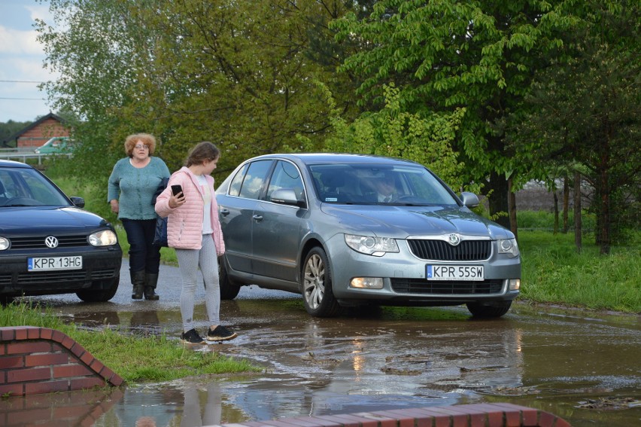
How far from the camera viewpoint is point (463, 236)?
11.0 metres

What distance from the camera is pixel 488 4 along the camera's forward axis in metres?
26.3

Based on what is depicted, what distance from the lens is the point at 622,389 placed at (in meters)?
6.87

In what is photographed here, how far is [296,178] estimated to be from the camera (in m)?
12.6

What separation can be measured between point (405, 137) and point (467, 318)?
23.8 ft

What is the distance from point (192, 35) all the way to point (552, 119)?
16.1 meters

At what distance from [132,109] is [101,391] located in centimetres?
2924

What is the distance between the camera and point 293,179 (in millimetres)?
12617

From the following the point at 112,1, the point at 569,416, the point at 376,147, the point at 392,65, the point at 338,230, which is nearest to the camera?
the point at 569,416

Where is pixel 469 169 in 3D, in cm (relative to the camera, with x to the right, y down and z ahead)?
(354, -103, 2688)

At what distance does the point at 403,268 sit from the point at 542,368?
317 centimetres

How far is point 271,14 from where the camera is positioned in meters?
32.3

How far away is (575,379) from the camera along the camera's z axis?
7227 mm

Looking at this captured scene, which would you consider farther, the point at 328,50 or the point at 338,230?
the point at 328,50

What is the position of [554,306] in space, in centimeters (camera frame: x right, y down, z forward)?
(262, 103, 1266)

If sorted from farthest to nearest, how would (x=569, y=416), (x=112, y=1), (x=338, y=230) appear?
(x=112, y=1)
(x=338, y=230)
(x=569, y=416)

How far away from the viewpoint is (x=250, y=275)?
12.9 m

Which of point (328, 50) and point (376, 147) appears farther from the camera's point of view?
point (328, 50)

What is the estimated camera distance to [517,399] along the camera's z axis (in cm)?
645

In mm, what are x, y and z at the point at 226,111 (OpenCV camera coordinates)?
(-2753, -3007, 33312)

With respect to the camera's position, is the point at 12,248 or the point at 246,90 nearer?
the point at 12,248

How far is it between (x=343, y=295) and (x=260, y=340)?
1.56m

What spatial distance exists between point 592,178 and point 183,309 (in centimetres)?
1018
